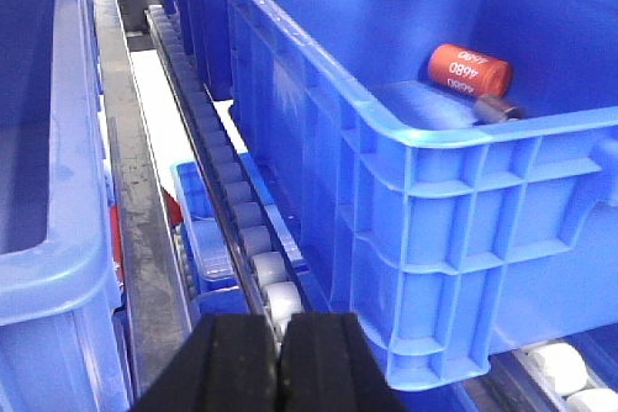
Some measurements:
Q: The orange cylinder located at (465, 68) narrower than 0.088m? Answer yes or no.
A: Yes
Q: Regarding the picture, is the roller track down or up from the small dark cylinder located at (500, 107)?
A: Down
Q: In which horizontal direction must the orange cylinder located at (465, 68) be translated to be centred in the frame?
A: Left
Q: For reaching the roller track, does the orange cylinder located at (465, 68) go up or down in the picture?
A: Down
